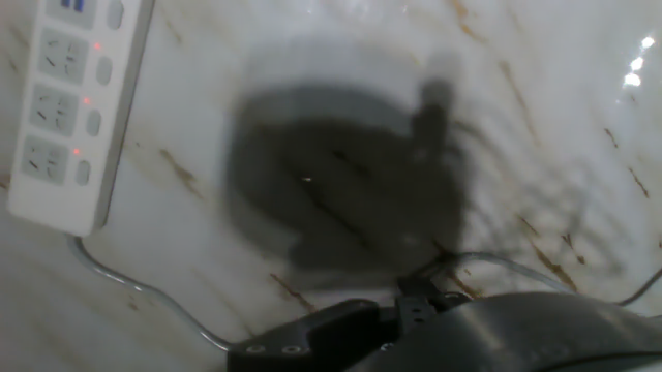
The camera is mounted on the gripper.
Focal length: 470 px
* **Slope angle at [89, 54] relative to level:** 1 deg
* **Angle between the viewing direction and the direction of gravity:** 18 deg
